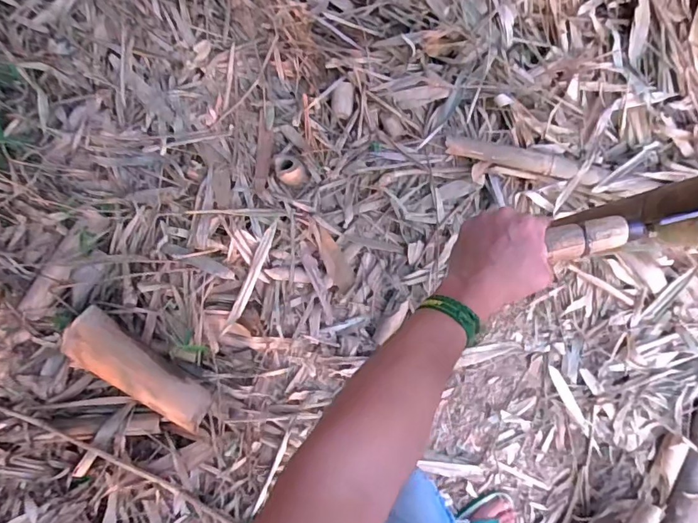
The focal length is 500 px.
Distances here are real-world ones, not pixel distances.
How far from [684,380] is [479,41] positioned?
0.947m

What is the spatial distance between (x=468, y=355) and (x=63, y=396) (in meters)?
1.031

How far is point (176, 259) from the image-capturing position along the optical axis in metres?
1.289

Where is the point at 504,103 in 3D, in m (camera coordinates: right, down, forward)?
(0.372, -0.378, 1.166)

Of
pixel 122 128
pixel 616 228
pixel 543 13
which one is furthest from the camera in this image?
pixel 122 128

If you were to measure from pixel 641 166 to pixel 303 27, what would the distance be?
3.019 feet

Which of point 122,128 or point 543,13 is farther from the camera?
point 122,128

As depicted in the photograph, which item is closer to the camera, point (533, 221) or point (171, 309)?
point (533, 221)

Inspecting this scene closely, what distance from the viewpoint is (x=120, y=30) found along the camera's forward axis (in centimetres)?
141.4

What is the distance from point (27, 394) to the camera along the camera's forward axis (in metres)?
1.269

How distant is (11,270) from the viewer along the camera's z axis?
1.302m

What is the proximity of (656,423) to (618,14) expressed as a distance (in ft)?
3.220

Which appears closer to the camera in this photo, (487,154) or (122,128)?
(487,154)

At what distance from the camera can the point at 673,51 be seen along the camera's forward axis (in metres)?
1.109

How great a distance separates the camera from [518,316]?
1.209 m

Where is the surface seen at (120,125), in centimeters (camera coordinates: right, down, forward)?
(-61.2, -36.5, 136.4)

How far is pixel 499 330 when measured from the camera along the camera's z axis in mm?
1209

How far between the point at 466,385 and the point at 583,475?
0.343m

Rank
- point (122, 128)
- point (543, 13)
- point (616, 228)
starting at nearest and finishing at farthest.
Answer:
point (616, 228) < point (543, 13) < point (122, 128)

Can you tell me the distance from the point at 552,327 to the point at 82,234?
1.218 metres

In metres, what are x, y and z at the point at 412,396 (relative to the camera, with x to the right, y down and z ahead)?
(0.047, 0.100, 0.365)

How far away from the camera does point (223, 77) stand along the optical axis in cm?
136.1

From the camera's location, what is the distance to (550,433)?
1.171 metres
